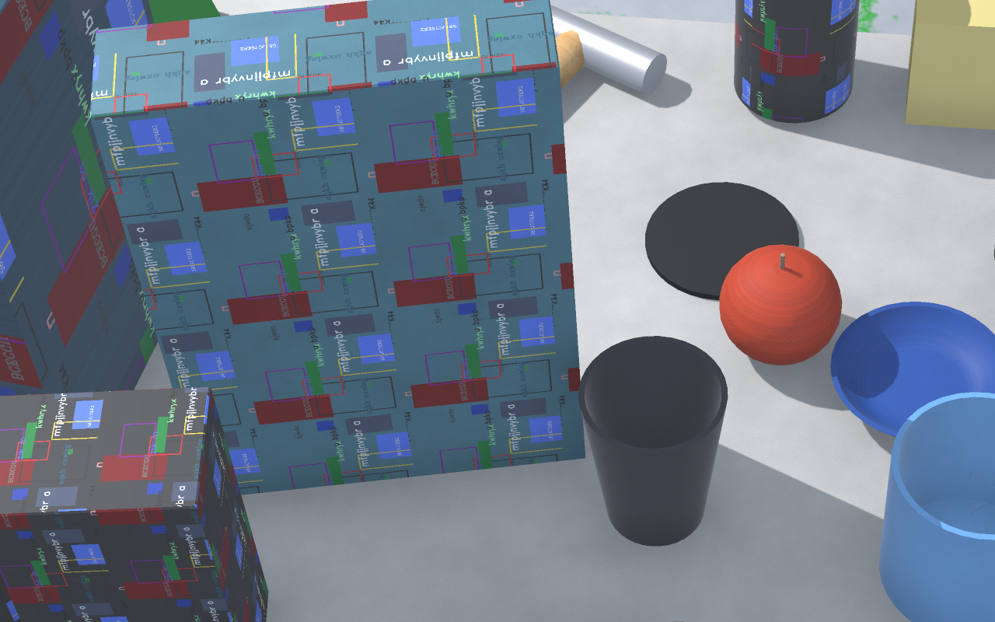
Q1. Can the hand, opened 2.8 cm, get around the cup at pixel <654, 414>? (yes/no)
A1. No.

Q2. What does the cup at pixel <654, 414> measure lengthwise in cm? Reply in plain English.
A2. The physical length of the cup at pixel <654, 414> comes to roughly 11 cm.

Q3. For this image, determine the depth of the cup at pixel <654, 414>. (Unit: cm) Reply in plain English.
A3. The distance between the lens and the cup at pixel <654, 414> is 107 cm.

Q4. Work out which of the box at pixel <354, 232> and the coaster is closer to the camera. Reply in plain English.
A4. In the comparison between the box at pixel <354, 232> and the coaster, the closer to the camera is the box.

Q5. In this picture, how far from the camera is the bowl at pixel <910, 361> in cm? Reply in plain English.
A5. Relative to the camera, the bowl at pixel <910, 361> sits at a depth of 113 cm.

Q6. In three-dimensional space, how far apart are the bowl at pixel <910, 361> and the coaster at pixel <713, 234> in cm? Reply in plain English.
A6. In the real scene, the bowl at pixel <910, 361> and the coaster at pixel <713, 234> are separated by 14 cm, point to point.

